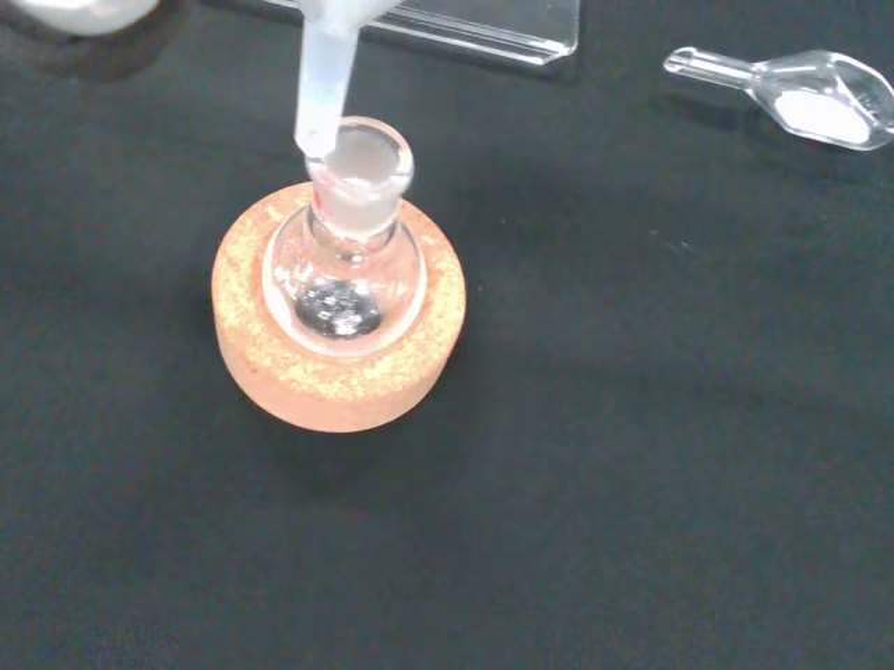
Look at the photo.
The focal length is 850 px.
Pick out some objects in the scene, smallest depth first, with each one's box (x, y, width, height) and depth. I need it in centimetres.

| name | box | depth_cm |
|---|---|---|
| round-bottom glass flask | [263, 117, 163, 239] | 24.7 |
| clear glass weighing funnel | [664, 47, 230, 104] | 37.0 |

